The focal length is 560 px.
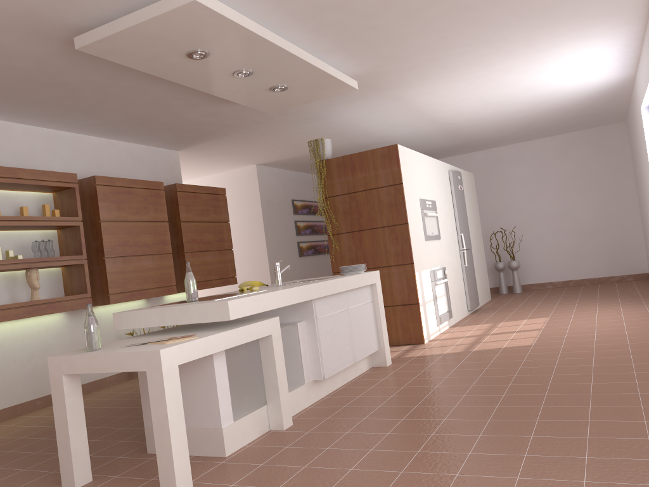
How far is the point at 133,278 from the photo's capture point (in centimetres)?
544

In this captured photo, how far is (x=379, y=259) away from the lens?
18.7 feet

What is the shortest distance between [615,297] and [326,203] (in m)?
4.04

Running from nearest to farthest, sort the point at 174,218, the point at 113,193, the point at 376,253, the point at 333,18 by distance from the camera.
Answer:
the point at 333,18
the point at 113,193
the point at 376,253
the point at 174,218

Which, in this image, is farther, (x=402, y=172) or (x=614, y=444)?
(x=402, y=172)

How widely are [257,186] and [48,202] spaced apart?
366 cm

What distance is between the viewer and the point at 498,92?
609cm

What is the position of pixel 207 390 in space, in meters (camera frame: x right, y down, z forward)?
(-0.61, 0.77, 2.94)

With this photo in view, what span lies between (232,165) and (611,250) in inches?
241

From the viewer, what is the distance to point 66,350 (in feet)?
16.8

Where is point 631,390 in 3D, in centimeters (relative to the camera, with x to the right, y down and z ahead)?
(171, 82, 313)

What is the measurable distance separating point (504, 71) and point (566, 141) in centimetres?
448

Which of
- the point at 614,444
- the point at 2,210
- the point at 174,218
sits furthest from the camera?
the point at 174,218

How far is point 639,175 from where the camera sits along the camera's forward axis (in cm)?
768

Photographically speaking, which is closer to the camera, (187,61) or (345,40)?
(187,61)

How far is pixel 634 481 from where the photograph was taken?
6.65ft

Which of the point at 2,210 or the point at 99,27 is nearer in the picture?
the point at 99,27

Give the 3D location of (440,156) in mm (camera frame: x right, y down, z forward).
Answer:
(2029, -1528, 9858)

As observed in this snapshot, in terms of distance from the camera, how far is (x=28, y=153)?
503cm

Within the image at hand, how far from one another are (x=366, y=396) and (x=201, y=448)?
1228 mm

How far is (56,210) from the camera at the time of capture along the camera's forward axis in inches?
190

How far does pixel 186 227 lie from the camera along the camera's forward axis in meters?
6.22

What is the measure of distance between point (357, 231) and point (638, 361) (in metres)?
2.87
